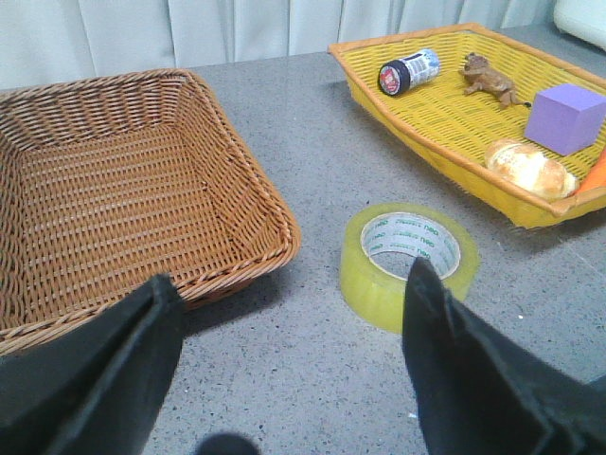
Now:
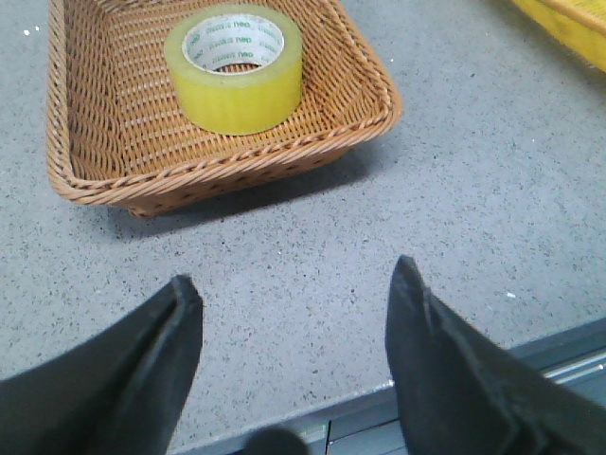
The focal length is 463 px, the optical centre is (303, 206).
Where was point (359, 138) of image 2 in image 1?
[262, 270]
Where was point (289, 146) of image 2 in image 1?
[194, 282]
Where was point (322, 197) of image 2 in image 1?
[231, 327]
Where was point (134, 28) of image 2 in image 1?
[48, 166]
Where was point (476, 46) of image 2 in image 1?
[370, 177]
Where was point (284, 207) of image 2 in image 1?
[192, 340]
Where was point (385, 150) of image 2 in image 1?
[293, 275]
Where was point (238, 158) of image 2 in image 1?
hidden
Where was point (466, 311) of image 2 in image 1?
[372, 437]
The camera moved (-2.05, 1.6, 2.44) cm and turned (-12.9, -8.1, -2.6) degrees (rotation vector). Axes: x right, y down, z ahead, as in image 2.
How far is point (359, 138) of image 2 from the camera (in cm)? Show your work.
Same point in image 1: (262, 270)
Lens distortion: small
Corrected for the turn = (262, 270) rotated by (12.9, 8.1, 2.6) degrees = (327, 165)
Disparity in x = 327 - 359 = -32 px
Pixels from centre = 327 - 303 = 24 px
Depth = (focal length * move right - pixels from centre * move ahead) / disparity = (463 * (-2.05) - 24 * 2.44) / (-32) = (-949.15 - 58.56) / (-32) = -1007.71 / (-32) = 31.5 cm
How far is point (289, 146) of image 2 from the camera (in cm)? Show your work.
Same point in image 1: (194, 282)
Lens distortion: small
Corrected for the turn = (194, 282) rotated by (12.9, 8.1, 2.6) degrees = (261, 173)
Disparity in x = 261 - 289 = -28 px
Pixels from centre = 261 - 303 = -42 px
Depth = (focal length * move right - pixels from centre * move ahead) / disparity = (463 * (-2.05) - (-42) * 2.44) / (-28) = (-949.15 - (-102.48)) / (-28) = -846.67 / (-28) = 30.2 cm
